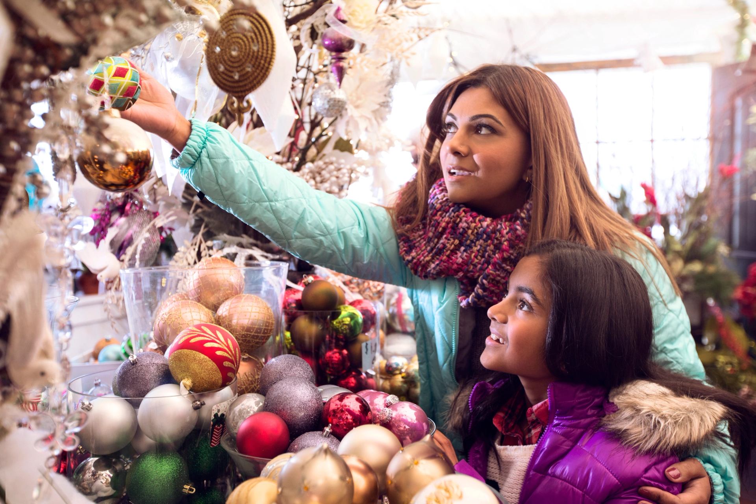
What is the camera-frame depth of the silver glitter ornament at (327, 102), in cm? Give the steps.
Opposite edges: (329, 82), (329, 117)
Actual size parallel to the image plane ~ 7.0 cm
Size in the image = 117 - 82 = 35 px
Focal length ~ 610 px
Distance = focal length * actual size / size in the image = 610 * 7.0 / 35 = 122.0 cm
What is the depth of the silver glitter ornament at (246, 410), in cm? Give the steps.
Opposite edges: (263, 395), (227, 432)
Actual size parallel to the image plane ~ 6.1 cm
Size in the image = sqrt((263 - 227)**2 + (432 - 395)**2) = 52 px
Distance = focal length * actual size / size in the image = 610 * 6.1 / 52 = 71.6 cm
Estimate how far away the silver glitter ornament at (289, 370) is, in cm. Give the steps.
Opposite edges: (259, 382), (313, 371)
Actual size parallel to the image plane ~ 7.3 cm
Size in the image = sqrt((313 - 259)**2 + (382 - 371)**2) = 55 px
Distance = focal length * actual size / size in the image = 610 * 7.3 / 55 = 81.0 cm
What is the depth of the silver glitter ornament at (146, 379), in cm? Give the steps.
Opposite edges: (114, 394), (167, 360)
Actual size parallel to the image plane ~ 7.4 cm
Size in the image = sqrt((167 - 114)**2 + (394 - 360)**2) = 63 px
Distance = focal length * actual size / size in the image = 610 * 7.4 / 63 = 71.7 cm
